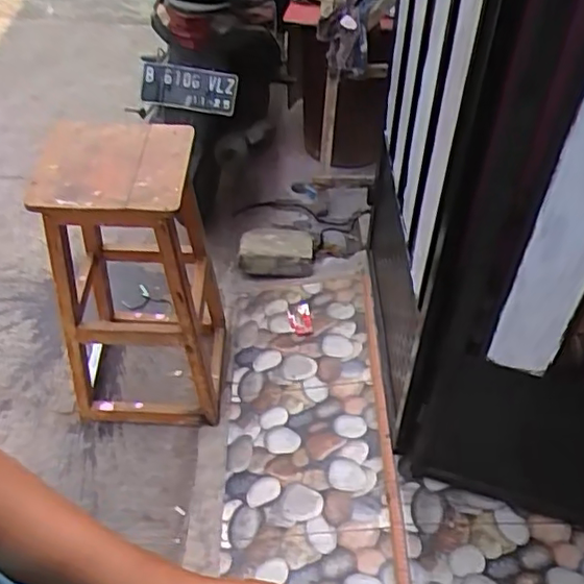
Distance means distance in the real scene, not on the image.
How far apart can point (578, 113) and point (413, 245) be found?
511 mm

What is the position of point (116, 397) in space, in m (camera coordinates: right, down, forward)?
(-0.487, 0.293, 1.735)

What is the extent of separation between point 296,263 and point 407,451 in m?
0.783

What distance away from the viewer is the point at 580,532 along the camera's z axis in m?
1.353

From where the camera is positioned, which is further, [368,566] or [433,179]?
[368,566]

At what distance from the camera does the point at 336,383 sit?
1.681 metres

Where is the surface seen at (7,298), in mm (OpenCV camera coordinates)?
(-936, 22, 2061)

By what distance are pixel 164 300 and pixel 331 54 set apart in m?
0.959

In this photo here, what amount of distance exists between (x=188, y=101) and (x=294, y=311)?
0.692 m

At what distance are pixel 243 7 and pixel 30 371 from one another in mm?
1242

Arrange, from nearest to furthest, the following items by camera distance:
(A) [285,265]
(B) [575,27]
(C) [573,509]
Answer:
(B) [575,27] < (C) [573,509] < (A) [285,265]

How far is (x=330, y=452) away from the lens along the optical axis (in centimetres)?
154.1

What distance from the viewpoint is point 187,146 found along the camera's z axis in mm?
1353

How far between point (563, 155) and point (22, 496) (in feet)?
2.330

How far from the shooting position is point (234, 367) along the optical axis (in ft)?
5.840

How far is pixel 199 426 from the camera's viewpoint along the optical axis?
166.9cm

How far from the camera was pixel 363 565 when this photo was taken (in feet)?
4.404

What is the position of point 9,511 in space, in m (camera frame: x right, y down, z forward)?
(-0.200, 0.155, 0.443)

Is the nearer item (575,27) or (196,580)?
(196,580)

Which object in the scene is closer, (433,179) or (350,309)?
(433,179)

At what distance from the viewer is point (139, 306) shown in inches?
80.30

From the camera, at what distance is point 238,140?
2002 millimetres

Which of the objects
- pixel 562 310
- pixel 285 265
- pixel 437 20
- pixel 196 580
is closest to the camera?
pixel 196 580
